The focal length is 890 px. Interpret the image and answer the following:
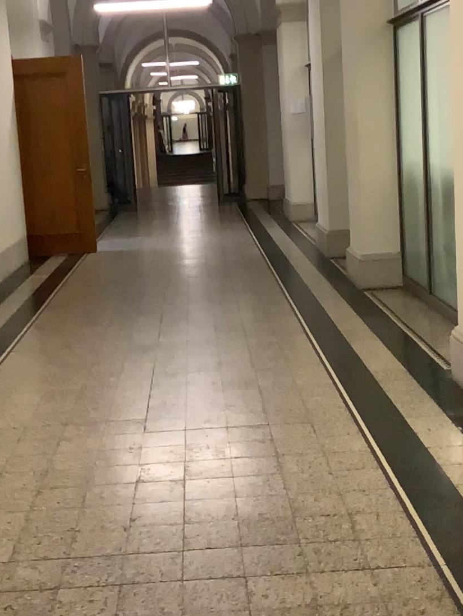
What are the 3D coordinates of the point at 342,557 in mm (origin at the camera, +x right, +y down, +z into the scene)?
(359, 815, 3042)

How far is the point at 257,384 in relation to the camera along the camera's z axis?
494 cm

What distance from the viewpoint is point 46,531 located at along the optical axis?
3.31m

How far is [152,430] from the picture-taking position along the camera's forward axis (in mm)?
4312

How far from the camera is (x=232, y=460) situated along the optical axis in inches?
154

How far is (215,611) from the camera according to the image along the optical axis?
9.01 feet

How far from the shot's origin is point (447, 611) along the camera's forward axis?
2704 mm

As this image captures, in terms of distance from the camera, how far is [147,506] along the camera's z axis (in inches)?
137

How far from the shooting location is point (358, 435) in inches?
162

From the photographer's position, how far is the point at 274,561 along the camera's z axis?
9.95ft
